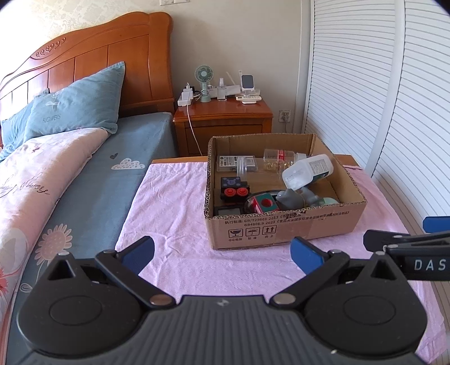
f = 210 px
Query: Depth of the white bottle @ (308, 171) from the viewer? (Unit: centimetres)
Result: 32.6 cm
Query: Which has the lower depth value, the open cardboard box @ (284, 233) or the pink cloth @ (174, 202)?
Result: The open cardboard box
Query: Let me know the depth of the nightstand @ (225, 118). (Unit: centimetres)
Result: 94.5 cm
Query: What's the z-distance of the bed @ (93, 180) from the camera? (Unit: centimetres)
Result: 62.4 cm
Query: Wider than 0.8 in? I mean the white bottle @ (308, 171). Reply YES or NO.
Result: YES
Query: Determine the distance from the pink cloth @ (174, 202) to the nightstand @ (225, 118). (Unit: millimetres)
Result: 653 mm
